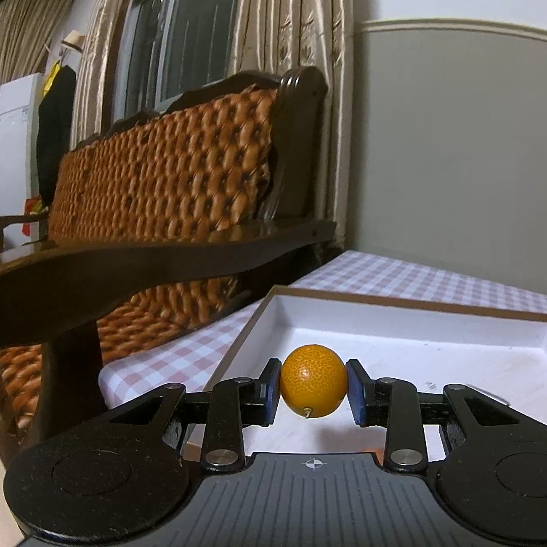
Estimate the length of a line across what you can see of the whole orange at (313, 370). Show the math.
Actual size: about 3.2 cm
Edges: (313, 344), (313, 417)
Size in pixels = 417 - 344 = 73 px
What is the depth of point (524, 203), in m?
0.479
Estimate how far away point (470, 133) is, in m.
0.497
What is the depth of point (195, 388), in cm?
22.4
